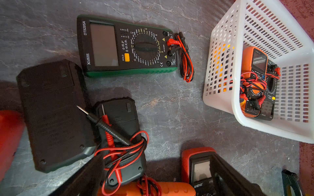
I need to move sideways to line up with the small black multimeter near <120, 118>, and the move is 53 millimeters left.
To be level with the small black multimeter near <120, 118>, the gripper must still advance 73 millimeters.
